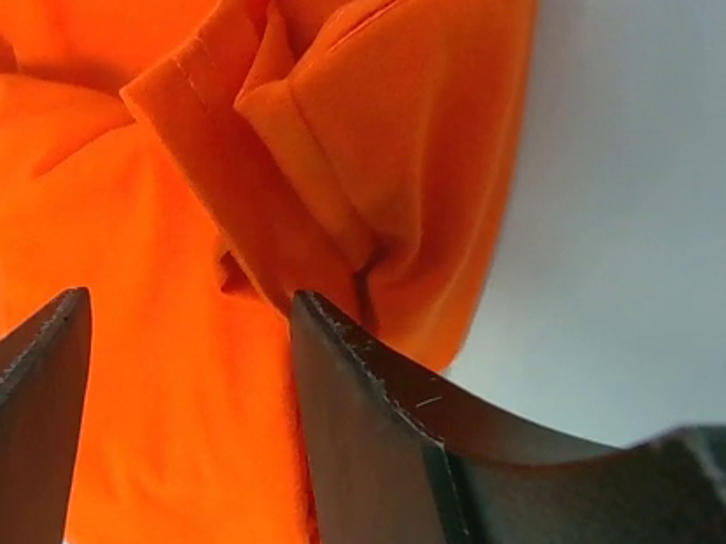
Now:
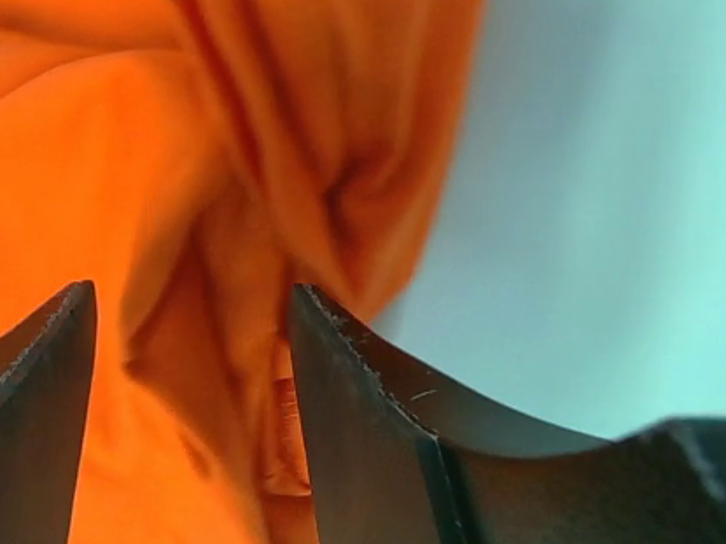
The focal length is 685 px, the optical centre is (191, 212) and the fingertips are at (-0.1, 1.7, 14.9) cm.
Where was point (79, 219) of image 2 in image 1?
[129, 264]
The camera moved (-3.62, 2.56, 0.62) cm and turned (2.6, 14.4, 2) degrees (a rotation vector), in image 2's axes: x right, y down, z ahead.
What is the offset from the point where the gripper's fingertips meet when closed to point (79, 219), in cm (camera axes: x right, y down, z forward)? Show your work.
In image 1: (129, 264)
Lens distortion: small
With the camera's turn undone = (129, 264) rotated by (-2.6, -14.4, -2) degrees = (-51, 305)
Parallax in x = -51 - 79 = -130 px
Pixels from centre = -51 - 191 = -242 px
Depth = (focal length * move right - pixels from centre * move ahead) / parallax = (685 * (-3.62) - (-242) * 0.62) / (-130) = (-2479.7 - (-150.04)) / (-130) = -2329.66 / (-130) = 17.9 cm
Right of the camera = (x - centre x) * depth / focal length = (79 - 191) * 17.9 / 685 = -2.9 cm
Down from the camera = (y - centre y) * depth / focal length = (219 - 212) * 17.9 / 685 = 0.2 cm
From the fingertips = (right, down, depth) - fingertips = (-2.9, 0.2, 17.9) - (-0.1, 1.7, 14.9) = (-2.8, -1.5, 3.0) cm
Between the fingers? no
